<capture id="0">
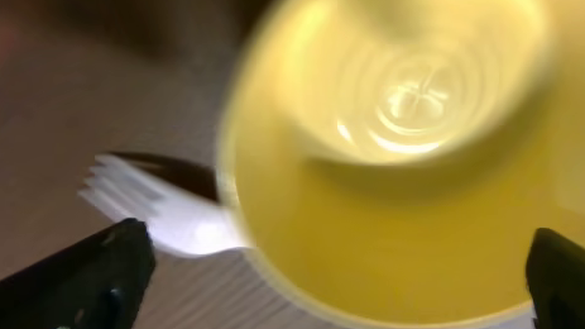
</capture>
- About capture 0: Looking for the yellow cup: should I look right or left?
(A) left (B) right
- B
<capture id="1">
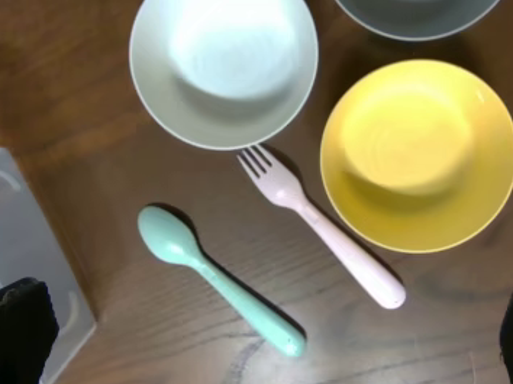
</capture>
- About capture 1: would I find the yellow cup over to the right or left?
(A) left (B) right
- B
